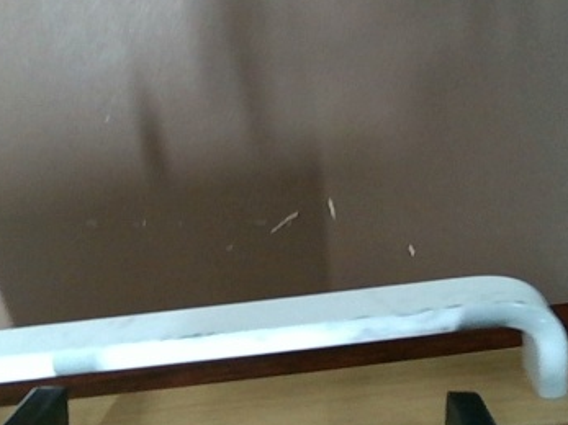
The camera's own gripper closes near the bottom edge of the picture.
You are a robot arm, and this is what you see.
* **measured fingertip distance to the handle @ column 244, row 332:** 2.0 cm.
